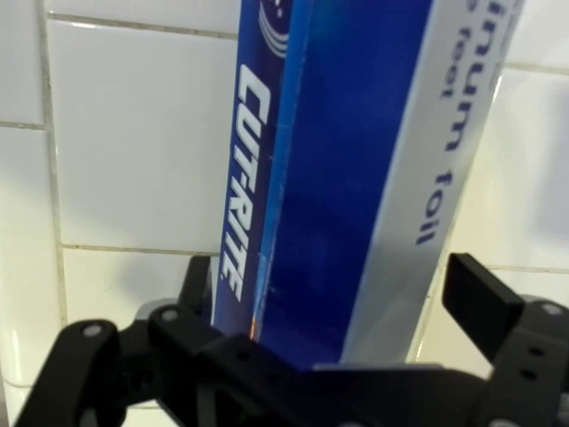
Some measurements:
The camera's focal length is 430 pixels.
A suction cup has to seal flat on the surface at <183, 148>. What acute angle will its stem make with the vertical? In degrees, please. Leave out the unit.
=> 0
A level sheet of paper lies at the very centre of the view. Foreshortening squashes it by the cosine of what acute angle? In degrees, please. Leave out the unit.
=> 24
